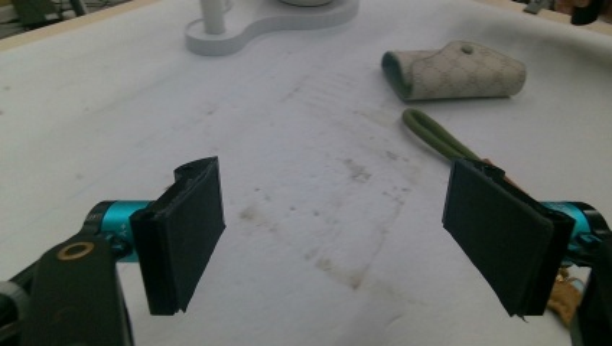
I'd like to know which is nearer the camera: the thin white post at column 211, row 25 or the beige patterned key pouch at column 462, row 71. The beige patterned key pouch
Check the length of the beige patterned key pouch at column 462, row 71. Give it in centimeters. 11.7 cm
